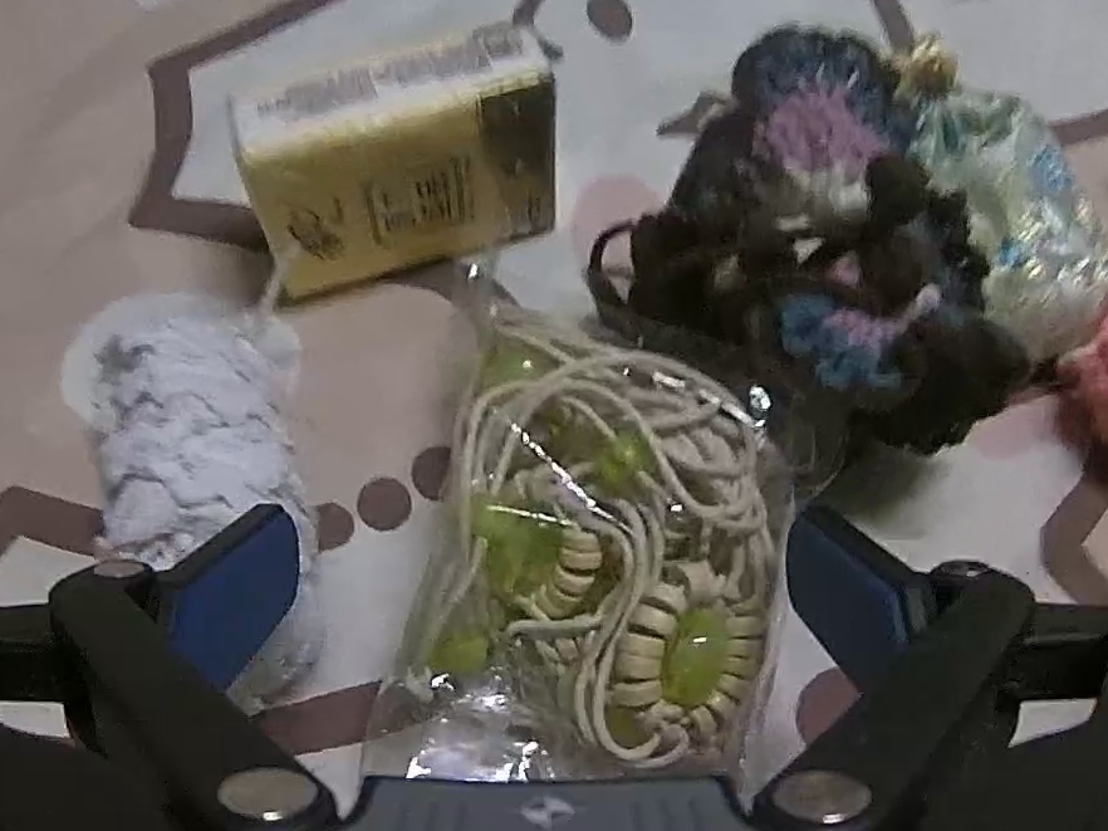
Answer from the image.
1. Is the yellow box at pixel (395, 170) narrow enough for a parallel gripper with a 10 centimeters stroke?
yes
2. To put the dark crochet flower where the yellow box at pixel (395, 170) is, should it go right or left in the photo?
left
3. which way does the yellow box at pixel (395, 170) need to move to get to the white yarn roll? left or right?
left
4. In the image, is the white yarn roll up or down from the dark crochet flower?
down
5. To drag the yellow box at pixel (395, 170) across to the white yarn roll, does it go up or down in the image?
down
